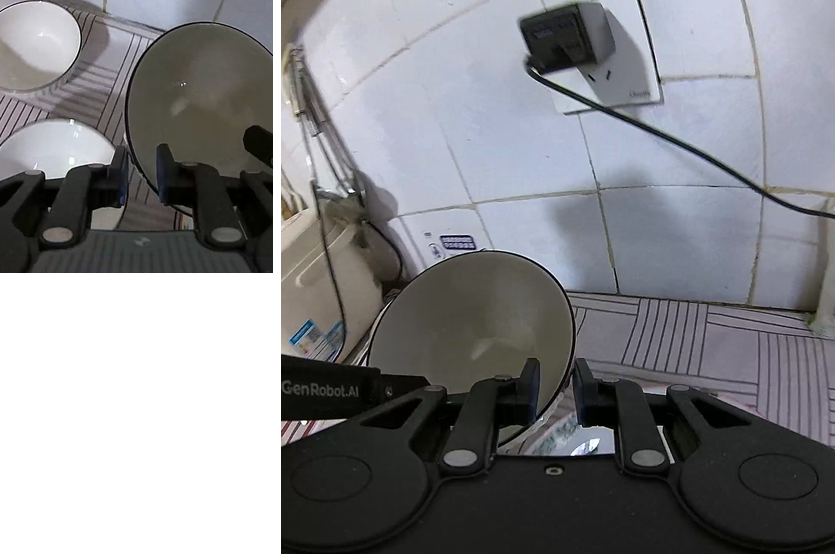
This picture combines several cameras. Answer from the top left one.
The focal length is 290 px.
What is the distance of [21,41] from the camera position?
303 millimetres

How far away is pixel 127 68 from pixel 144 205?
159 mm

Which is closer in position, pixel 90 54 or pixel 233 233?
pixel 233 233

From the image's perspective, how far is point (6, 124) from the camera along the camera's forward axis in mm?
290

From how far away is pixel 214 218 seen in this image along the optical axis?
0.072m

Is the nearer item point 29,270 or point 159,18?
point 29,270

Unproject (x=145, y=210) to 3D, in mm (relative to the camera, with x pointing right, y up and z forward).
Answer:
(8, -72, 273)

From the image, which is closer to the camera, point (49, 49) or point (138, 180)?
point (138, 180)

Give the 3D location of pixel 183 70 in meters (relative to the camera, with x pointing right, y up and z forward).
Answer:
(0.029, 0.041, 0.175)

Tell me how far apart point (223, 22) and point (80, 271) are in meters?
0.345

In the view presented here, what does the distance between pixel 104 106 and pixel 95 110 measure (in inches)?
0.41

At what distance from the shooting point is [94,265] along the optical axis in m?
0.058

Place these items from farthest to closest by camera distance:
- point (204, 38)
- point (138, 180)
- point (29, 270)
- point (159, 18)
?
point (159, 18), point (138, 180), point (204, 38), point (29, 270)

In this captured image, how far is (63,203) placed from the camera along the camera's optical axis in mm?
79

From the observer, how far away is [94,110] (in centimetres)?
30.8

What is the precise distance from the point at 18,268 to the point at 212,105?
0.159 m

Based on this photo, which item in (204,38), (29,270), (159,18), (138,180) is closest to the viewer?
(29,270)

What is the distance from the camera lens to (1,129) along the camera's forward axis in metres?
0.287

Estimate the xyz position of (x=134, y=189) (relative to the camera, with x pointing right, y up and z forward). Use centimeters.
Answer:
(-0.2, -5.2, 28.0)

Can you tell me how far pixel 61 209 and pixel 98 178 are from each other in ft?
0.097

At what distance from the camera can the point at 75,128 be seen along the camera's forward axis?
241mm

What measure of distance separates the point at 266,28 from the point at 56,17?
255 millimetres

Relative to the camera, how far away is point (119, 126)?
0.305 m
